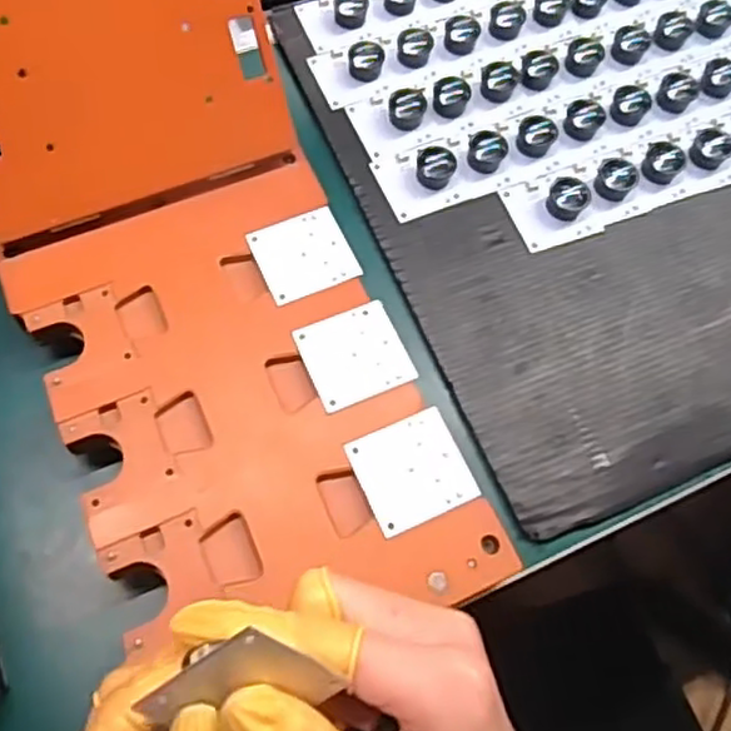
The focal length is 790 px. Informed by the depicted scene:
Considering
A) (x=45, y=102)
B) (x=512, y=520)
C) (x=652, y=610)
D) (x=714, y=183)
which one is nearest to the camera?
(x=45, y=102)

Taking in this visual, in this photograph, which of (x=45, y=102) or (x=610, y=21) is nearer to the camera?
(x=45, y=102)

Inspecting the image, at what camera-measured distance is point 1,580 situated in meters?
0.367

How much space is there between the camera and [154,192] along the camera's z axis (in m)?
0.393

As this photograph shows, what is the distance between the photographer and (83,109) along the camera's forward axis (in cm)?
36.2

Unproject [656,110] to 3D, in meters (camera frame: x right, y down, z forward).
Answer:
(0.178, -0.161, 0.489)

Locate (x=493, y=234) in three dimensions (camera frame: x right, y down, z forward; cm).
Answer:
(7.1, -7.7, 45.0)

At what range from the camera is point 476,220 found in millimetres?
451

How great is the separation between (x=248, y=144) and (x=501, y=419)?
19.1 cm

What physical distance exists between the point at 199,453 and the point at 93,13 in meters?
0.212

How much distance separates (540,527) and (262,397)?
0.480 feet

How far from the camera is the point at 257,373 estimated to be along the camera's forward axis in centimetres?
37.6

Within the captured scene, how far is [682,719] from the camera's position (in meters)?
0.763

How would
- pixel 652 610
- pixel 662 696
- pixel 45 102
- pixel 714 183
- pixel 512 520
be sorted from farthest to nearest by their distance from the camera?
pixel 652 610, pixel 662 696, pixel 714 183, pixel 512 520, pixel 45 102

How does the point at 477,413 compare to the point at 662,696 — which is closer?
the point at 477,413

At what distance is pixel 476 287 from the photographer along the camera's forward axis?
0.436 meters

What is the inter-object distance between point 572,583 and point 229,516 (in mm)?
645

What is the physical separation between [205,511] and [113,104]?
0.198m

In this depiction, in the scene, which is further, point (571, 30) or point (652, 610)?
point (652, 610)

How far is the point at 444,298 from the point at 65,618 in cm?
24.4

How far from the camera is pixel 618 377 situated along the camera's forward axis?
428mm

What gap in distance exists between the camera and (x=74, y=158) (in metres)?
0.370

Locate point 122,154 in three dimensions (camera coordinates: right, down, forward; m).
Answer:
(-0.123, -0.107, 0.378)
